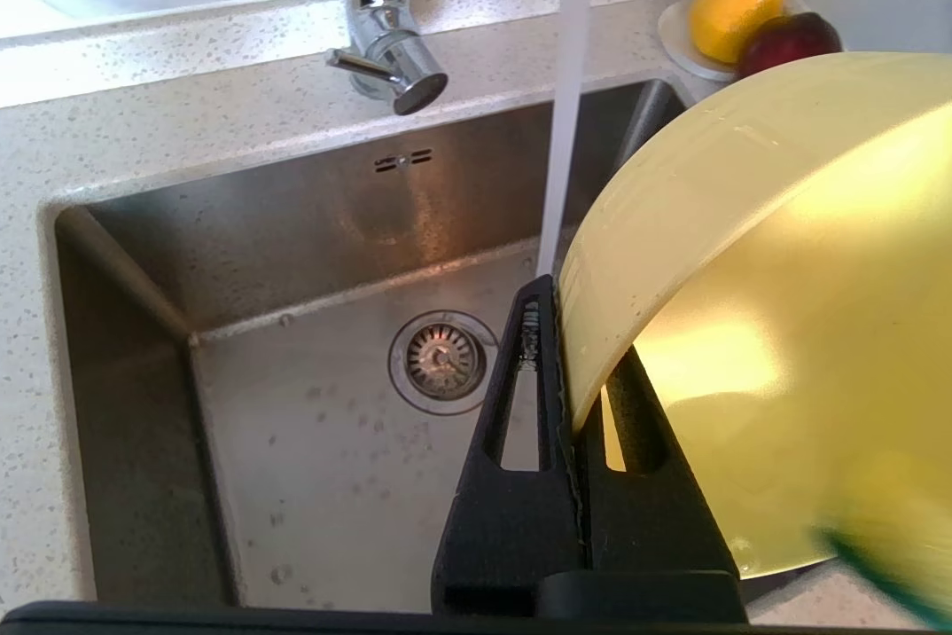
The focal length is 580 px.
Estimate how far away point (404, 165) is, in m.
0.480
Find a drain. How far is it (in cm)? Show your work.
Position in the image: (441, 352)
Edge pixels: (425, 411), (454, 311)
Size in pixels = √((454 − 425)² + (411 − 311)²) = 104 px
Physical size ≈ 11.3 cm
Distance from the camera = focal length × physical size ÷ size in pixels = 580 × 11.3 ÷ 104 = 63.0 cm
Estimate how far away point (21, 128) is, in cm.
41.9
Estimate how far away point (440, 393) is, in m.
0.597
